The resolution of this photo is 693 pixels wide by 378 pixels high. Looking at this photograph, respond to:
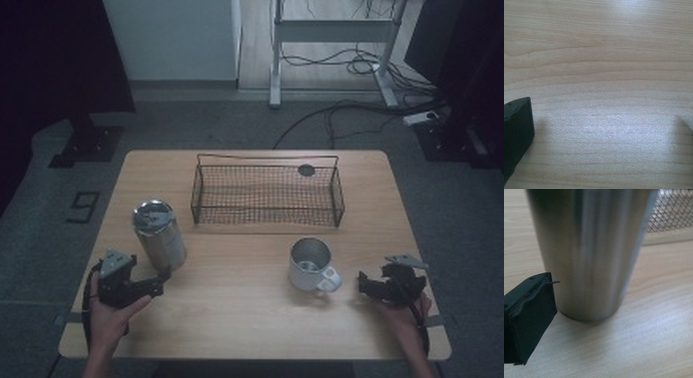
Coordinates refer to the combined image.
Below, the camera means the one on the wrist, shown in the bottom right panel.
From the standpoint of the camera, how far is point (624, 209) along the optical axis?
98 millimetres

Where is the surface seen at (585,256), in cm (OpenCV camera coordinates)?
(-0.9, -1.9, 12.1)

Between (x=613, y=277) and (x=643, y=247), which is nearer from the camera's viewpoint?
(x=613, y=277)

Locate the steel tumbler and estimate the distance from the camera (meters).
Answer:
(588, 248), 0.116 meters

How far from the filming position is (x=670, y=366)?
16.3 centimetres

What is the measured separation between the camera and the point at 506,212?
304 millimetres

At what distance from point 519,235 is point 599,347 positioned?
0.206m

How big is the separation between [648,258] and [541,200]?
0.626 ft

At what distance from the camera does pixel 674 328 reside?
189 mm

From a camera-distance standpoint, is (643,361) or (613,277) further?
(643,361)

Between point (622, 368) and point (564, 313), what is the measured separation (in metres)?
0.081

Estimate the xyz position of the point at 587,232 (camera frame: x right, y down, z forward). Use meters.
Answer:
(-0.007, -0.031, 0.107)

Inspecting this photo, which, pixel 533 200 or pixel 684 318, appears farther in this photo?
pixel 684 318

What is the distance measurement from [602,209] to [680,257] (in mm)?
216

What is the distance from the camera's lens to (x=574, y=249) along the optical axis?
0.118 metres

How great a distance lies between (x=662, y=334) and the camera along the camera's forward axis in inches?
7.25

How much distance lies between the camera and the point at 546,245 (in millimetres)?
129

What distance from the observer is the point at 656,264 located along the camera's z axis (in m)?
0.252
